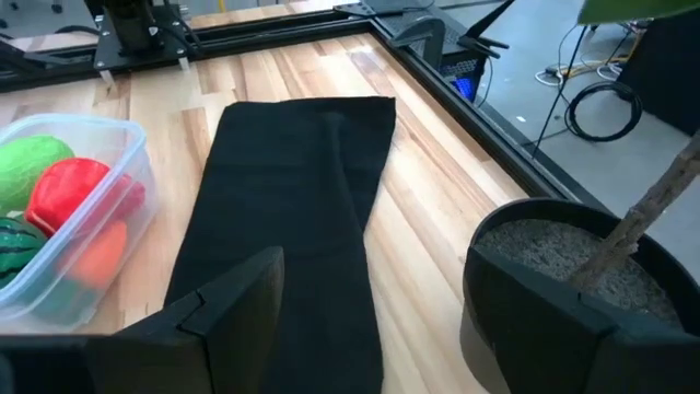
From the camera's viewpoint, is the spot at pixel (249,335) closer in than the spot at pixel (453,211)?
Yes

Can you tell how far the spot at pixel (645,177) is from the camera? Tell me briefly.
The depth is 59.9 inches.

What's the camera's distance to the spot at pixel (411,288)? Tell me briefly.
Roughly 11.4 inches.

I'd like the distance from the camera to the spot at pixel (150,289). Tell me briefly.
I'd say 11.3 inches.

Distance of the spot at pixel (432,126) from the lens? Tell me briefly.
Close to 17.3 inches.

